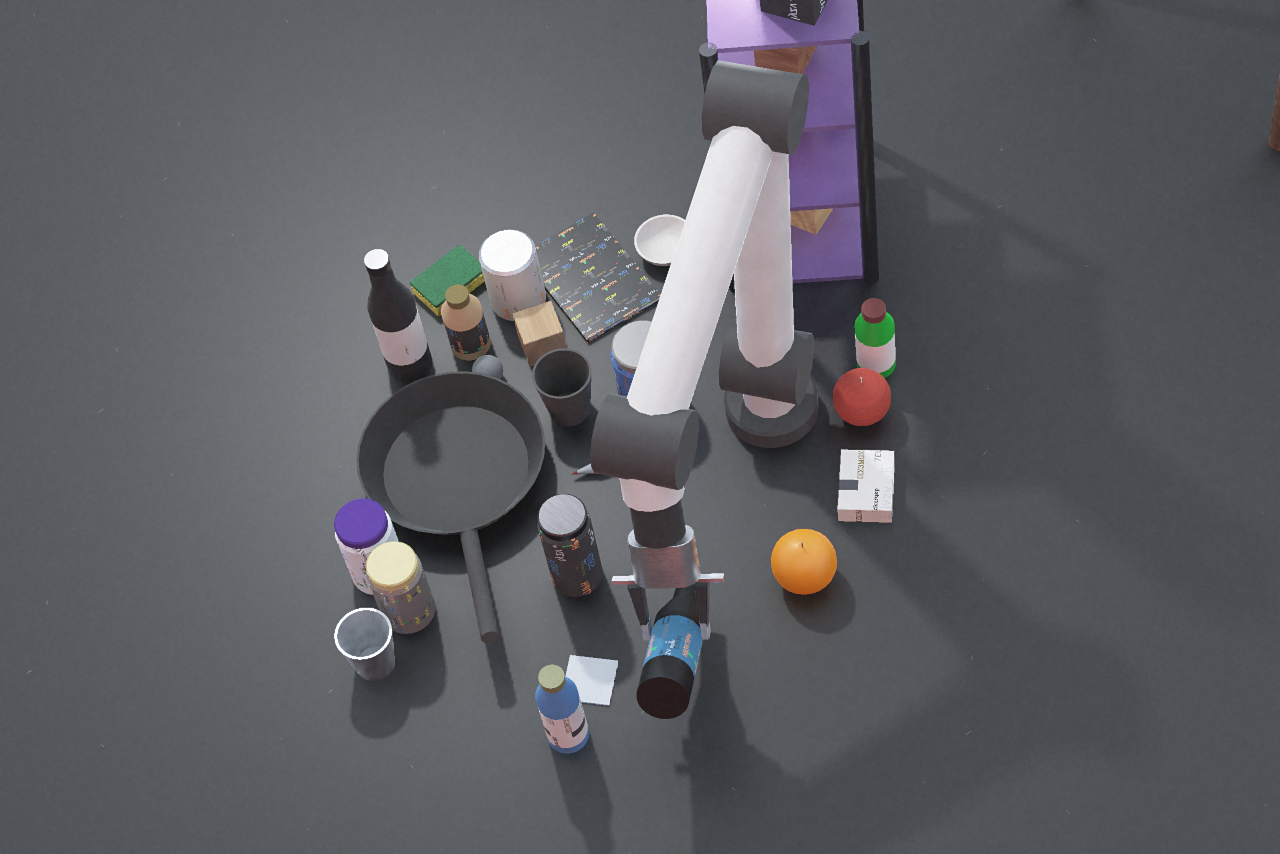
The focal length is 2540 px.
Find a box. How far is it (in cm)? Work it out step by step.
Position in the image: (866, 486)
Edge pixels: (864, 521), (867, 450)
Span in pixels = √((867 − 864)² + (521 − 450)²) = 71 px
True span ≈ 9.2 cm
Distance = focal length × true span ÷ span in pixels = 2540 × 9.2 ÷ 71 = 329.1 cm
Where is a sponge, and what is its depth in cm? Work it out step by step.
Position in the image: (446, 277)
Edge pixels: (421, 300), (476, 259)
Span in pixels = √((476 − 421)² + (300 − 259)²) = 69 px
True span ≈ 9.3 cm
Distance = focal length × true span ÷ span in pixels = 2540 × 9.3 ÷ 69 = 342.3 cm
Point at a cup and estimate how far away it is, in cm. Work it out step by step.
Position in the image: (564, 385)
Edge pixels: (561, 348), (561, 424)
Span in pixels = 424 − 348 = 76 px
True span ≈ 9.6 cm
Distance = focal length × true span ÷ span in pixels = 2540 × 9.6 ÷ 76 = 320.8 cm
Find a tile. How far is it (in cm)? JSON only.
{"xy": [593, 678], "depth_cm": 304.1}
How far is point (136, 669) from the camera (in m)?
3.12
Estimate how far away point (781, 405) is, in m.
3.16
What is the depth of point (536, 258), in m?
3.27
